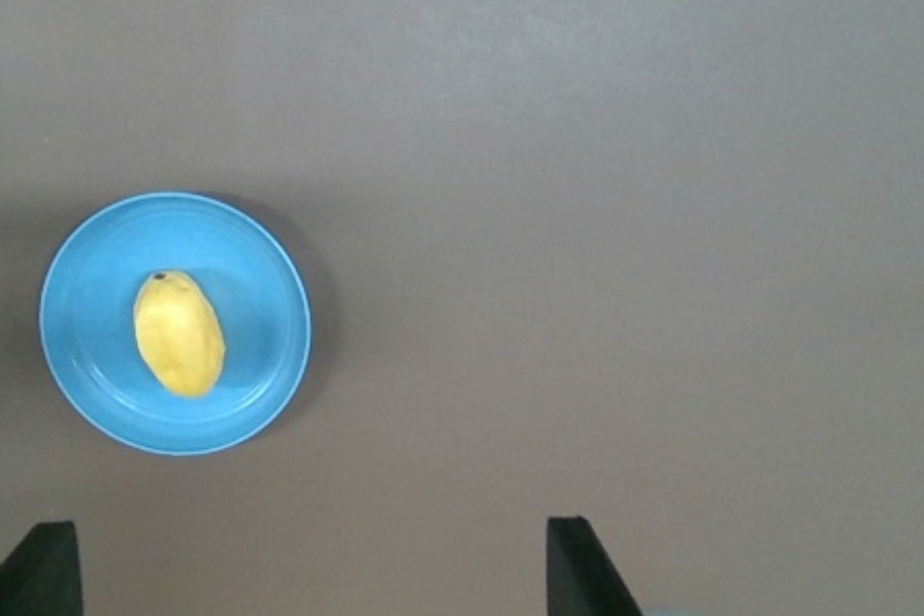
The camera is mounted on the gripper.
pixel of the potato = [179, 335]
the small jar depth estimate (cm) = Can't see any small jar
